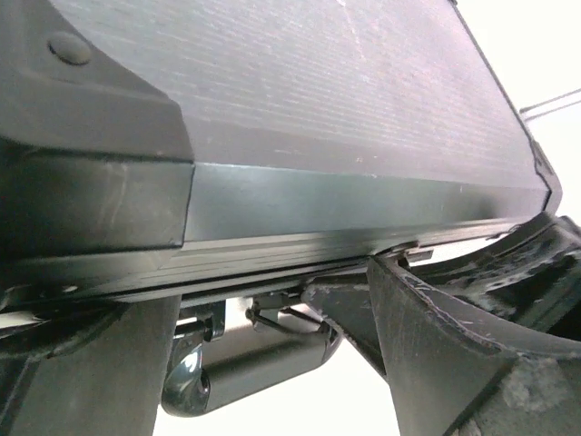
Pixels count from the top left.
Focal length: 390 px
depth of the handle at pixel (255,359) (cm) = 22.3
closer to camera (the case at pixel (328,109) vs the surface at (476,415)) = surface at (476,415)
the surface at (348,143) distance from the handle at pixel (255,359) (cm) = 15.3
point-to-point distance the surface at (122,110)–the surface at (476,415) (cm) = 8.3
z offset the surface at (232,123) from the surface at (172,151) (cm) = 2.1
the surface at (348,143) observed depth (cm) = 11.6
the surface at (148,374) vs the surface at (122,110) nearer camera = surface at (122,110)
